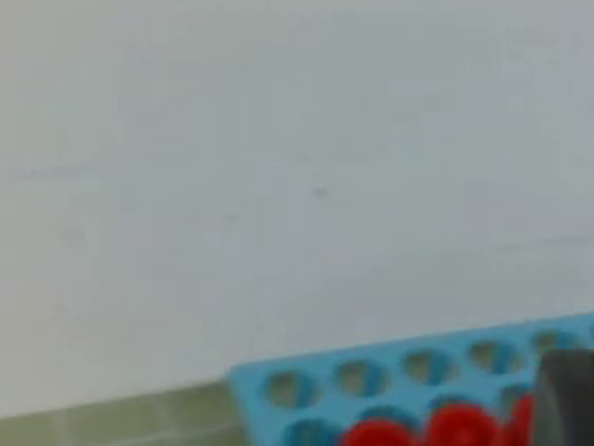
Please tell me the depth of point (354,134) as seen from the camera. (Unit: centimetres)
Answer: Its depth is about 60 centimetres.
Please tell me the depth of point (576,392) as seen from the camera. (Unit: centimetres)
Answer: Its depth is about 10 centimetres.
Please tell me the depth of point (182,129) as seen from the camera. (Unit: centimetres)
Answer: Its depth is about 58 centimetres.
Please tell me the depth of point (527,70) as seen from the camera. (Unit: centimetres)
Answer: Its depth is about 60 centimetres.
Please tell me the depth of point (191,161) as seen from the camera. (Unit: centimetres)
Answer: Its depth is about 59 centimetres.
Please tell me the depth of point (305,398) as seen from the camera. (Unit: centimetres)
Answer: Its depth is about 60 centimetres.
